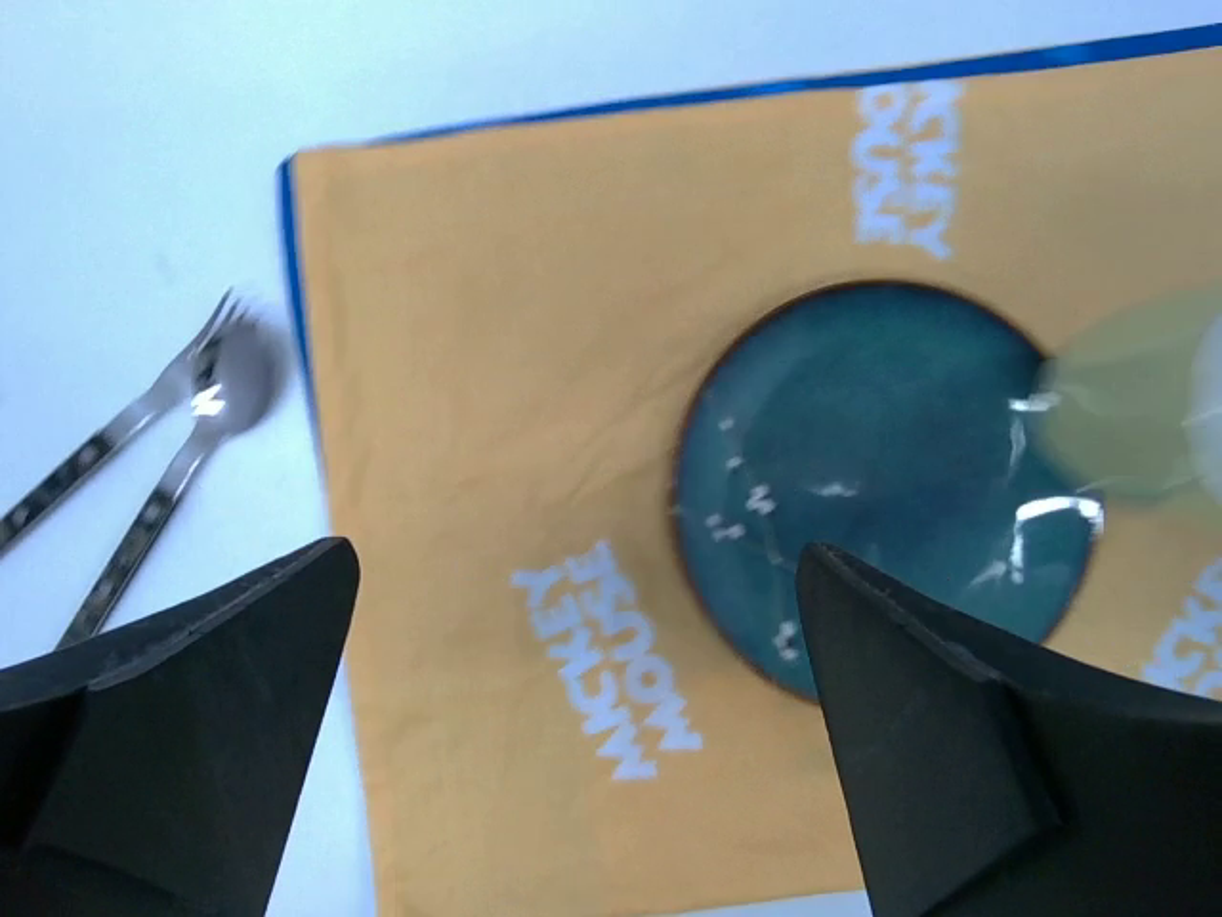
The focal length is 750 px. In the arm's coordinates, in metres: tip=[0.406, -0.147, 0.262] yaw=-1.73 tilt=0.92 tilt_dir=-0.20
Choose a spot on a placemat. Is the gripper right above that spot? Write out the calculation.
Placemat: at (497, 383)
Going straight down, the gripper lands at: (566, 521)
Gap right in the image: about -0.036 m
Gap up in the image: about 0.070 m
Image right, in the arm's axes = (cos(yaw), sin(yaw)) = (cos(-1.73), sin(-1.73)) = (-0.159, -0.987)
Image up, in the arm's axes = (-sin(yaw), cos(yaw)) = (0.987, -0.159)
Move = gap right * image right + gap up * image up = -0.036 * (-0.159, -0.987) + 0.070 * (0.987, -0.159) = (0.075, 0.024) m
New position = tip + move = (0.406, -0.147) + (0.075, 0.024) = (0.481, -0.123) m
Length of the move = sqrt(0.075^2 + 0.024^2) = 0.079 m
Lined up (within 0.02 m)? 0.079 >= 0.02, so no
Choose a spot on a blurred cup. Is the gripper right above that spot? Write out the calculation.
Blurred cup: at (1146, 392)
Going straight down, the gripper lands at: (566, 521)
Gap right in the image: about 0.304 m
Gap up in the image: about 0.069 m
Image right, in the arm's axes = (cos(yaw), sin(yaw)) = (cos(-1.73), sin(-1.73)) = (-0.159, -0.987)
Image up, in the arm's axes = (-sin(yaw), cos(yaw)) = (0.987, -0.159)
Move = gap right * image right + gap up * image up = 0.304 * (-0.159, -0.987) + 0.069 * (0.987, -0.159) = (0.020, -0.311) m
New position = tip + move = (0.406, -0.147) + (0.020, -0.311) = (0.426, -0.458) m
Length of the move = sqrt(0.020^2 + (-0.311)^2) = 0.312 m
Lined up (within 0.02 m)? 0.312 >= 0.02, so no
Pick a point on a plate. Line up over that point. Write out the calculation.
Plate: at (888, 486)
Going straight down, the gripper lands at: (566, 521)
Gap right in the image: about 0.164 m
Gap up in the image: about 0.019 m
Image right, in the arm's axes = (cos(yaw), sin(yaw)) = (cos(-1.73), sin(-1.73)) = (-0.159, -0.987)
Image up, in the arm's axes = (-sin(yaw), cos(yaw)) = (0.987, -0.159)
Move = gap right * image right + gap up * image up = 0.164 * (-0.159, -0.987) + 0.019 * (0.987, -0.159) = (-0.007, -0.165) m
New position = tip + move = (0.406, -0.147) + (-0.007, -0.165) = (0.399, -0.312) m
Length of the move = sqrt((-0.007)^2 + (-0.165)^2) = 0.165 m
Lined up before the move (within 0.02 m)? 0.165 >= 0.02, so no
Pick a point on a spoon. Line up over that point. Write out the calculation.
Spoon: at (239, 379)
Going straight down, the gripper lands at: (566, 521)
Gap right in the image: about -0.166 m
Gap up in the image: about 0.071 m
Image right, in the arm's axes = (cos(yaw), sin(yaw)) = (cos(-1.73), sin(-1.73)) = (-0.159, -0.987)
Image up, in the arm's axes = (-sin(yaw), cos(yaw)) = (0.987, -0.159)
Move = gap right * image right + gap up * image up = -0.166 * (-0.159, -0.987) + 0.071 * (0.987, -0.159) = (0.096, 0.153) m
New position = tip + move = (0.406, -0.147) + (0.096, 0.153) = (0.502, 0.006) m
Length of the move = sqrt(0.096^2 + 0.153^2) = 0.181 m
Lined up before the move (within 0.02 m)? 0.181 >= 0.02, so no
